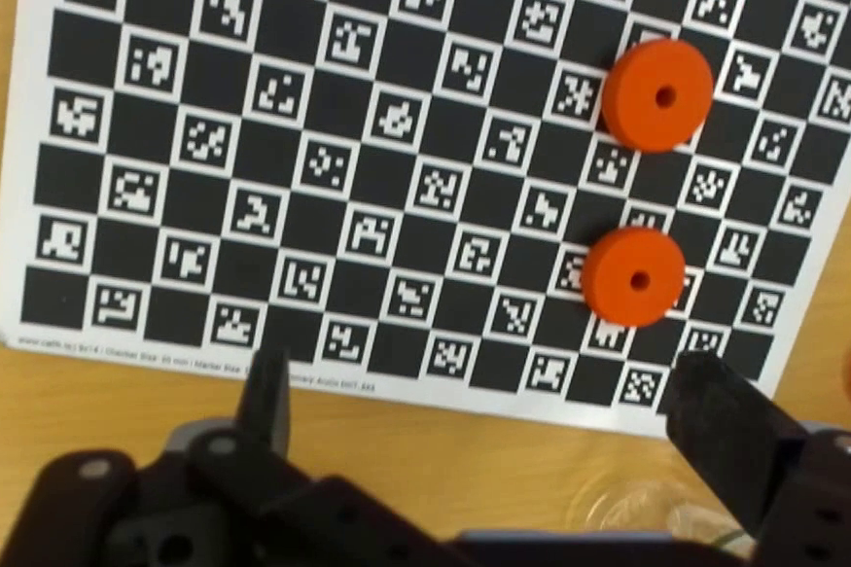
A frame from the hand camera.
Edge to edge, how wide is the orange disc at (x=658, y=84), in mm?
37
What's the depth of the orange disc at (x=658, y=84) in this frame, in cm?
23.7
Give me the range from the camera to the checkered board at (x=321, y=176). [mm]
240
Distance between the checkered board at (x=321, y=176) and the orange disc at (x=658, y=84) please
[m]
0.116
